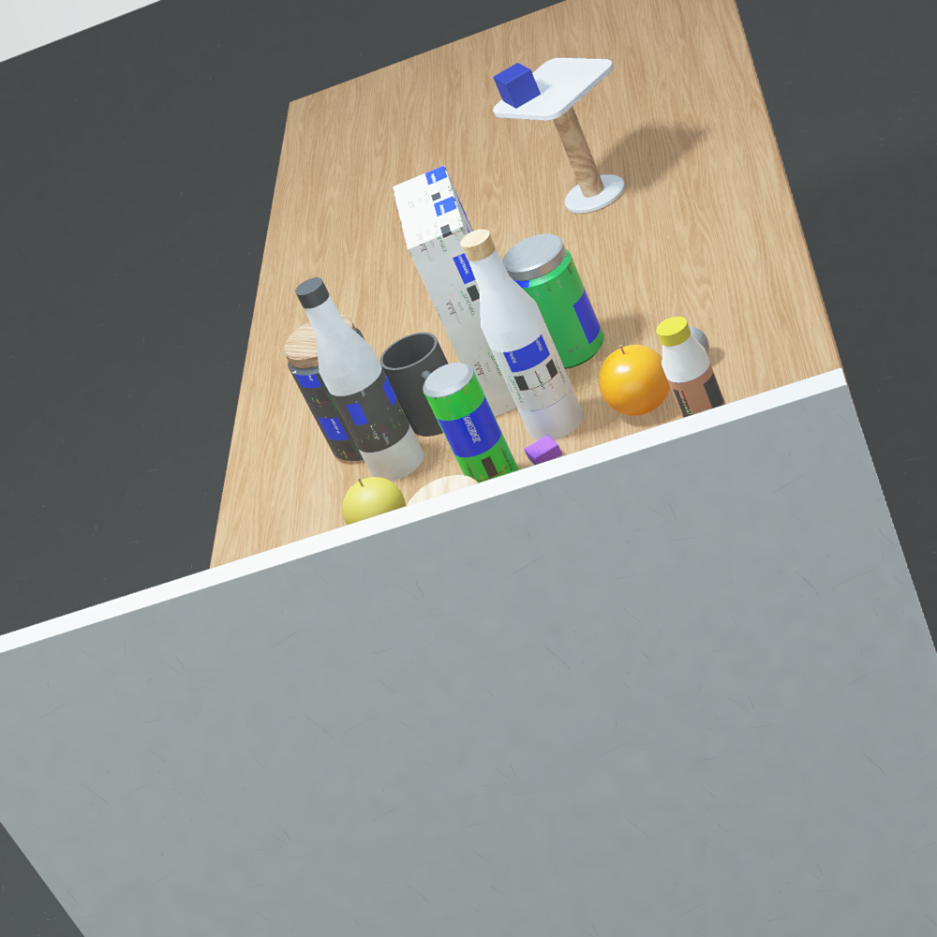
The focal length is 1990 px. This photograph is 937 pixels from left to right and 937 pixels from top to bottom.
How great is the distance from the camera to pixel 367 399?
202.4 centimetres

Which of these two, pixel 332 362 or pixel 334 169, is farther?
pixel 334 169

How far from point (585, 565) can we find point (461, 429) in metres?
0.58

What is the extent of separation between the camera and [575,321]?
2090 millimetres

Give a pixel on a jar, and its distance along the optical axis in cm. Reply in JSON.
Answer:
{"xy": [557, 296], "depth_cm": 206.8}

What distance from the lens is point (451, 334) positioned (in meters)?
2.04

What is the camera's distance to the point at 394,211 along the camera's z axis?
259.0 centimetres

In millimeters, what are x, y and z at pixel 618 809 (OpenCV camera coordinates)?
(114, 258, 1507)

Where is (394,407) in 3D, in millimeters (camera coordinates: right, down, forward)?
(-77, -63, 2048)

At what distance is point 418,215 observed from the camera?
2.04 metres

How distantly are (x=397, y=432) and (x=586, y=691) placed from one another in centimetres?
66.7

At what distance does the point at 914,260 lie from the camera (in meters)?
3.56

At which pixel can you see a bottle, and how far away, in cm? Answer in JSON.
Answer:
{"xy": [688, 368], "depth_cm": 187.4}

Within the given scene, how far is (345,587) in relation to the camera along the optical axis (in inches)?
54.47

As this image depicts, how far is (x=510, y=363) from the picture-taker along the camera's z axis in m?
1.98

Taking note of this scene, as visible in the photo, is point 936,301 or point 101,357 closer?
point 936,301

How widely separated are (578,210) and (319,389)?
0.48 metres

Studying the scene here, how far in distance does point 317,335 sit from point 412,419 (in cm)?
16.9

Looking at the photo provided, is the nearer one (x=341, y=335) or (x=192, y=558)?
(x=341, y=335)
